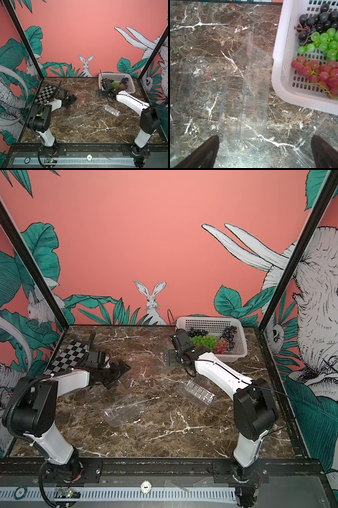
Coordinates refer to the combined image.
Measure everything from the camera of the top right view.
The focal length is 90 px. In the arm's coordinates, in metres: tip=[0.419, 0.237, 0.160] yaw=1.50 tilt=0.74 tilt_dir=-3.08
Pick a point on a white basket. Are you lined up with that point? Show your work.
White basket: at (279, 72)
Spot straight below the gripper: (271, 124)
Gap right in the picture ≈ 0.019 m
Gap up in the picture ≈ 0.084 m
Picture right, in the arm's axes = (cos(yaw), sin(yaw)) = (cos(1.50), sin(1.50)) = (0.071, 0.997)
Picture up, in the arm's axes = (-sin(yaw), cos(yaw)) = (-0.997, 0.071)
Move = gap right × picture right + gap up × picture up = 0.019 × (0.071, 0.997) + 0.084 × (-0.997, 0.071) = (-0.082, 0.025) m
Target = tip + move = (0.419, 0.237) + (-0.082, 0.025) = (0.337, 0.262) m
Distance to move = √((-0.082)² + 0.025²) = 0.086 m
Lined up (within 0.02 m)? 0.086 ≥ 0.02, so no
